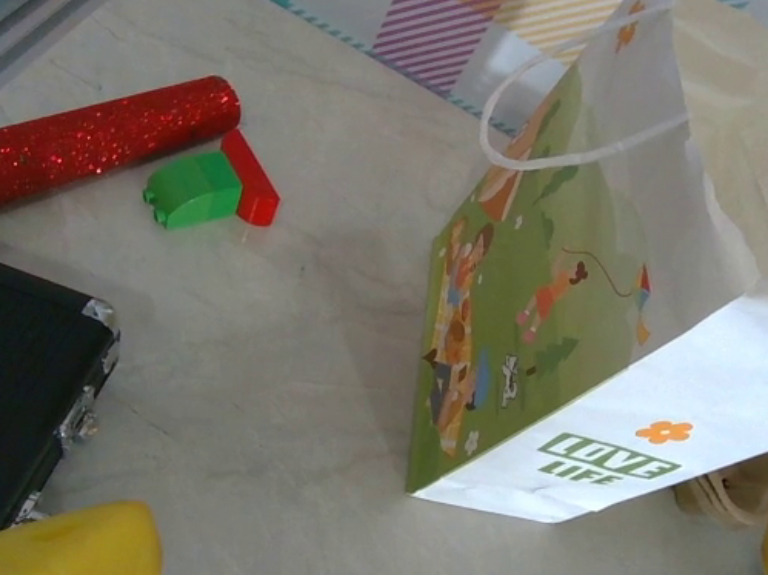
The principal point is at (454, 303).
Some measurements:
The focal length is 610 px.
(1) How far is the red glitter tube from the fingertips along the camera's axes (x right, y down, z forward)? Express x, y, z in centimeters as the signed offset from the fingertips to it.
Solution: (-23.9, -11.6, 24.1)
